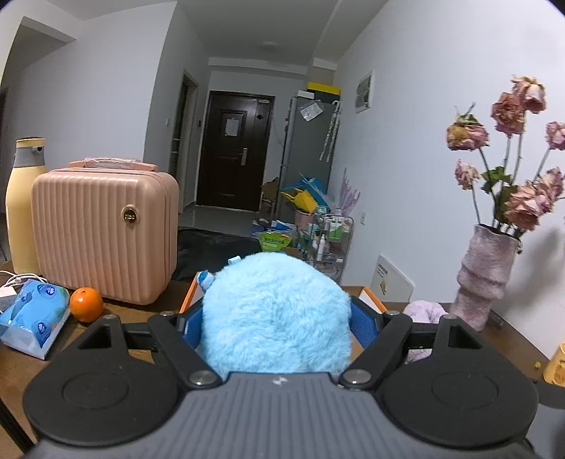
Estimate how far from the lens the surface at column 333, row 216 is. Report lengths in metres. Answer: The surface at column 333, row 216 sits about 2.04 metres away.
Can you measure the surface at column 370, row 319 to the surface at column 163, row 208? Report lengths in metres. Answer: 0.39 metres or so.
does the surface at column 251, row 56 sit closer to the lens than the surface at column 173, row 115 does
Return a boolean. Answer: False
Could you check which is nearer to the camera, the surface at column 370, row 319 or the surface at column 484, row 89? Answer: That would be the surface at column 370, row 319.
Find the depth of the surface at column 222, row 135. Report lengths in metres. Answer: Maybe 4.39 metres.
Estimate how far the surface at column 173, row 115 lies from the surface at column 484, row 89 in the physical scene. Report lengths in metres. Answer: The distance is about 3.23 metres.
From this vantage point, how far off is the surface at column 163, row 208? Report lengths in metres. Answer: The surface at column 163, row 208 sits about 0.41 metres away.
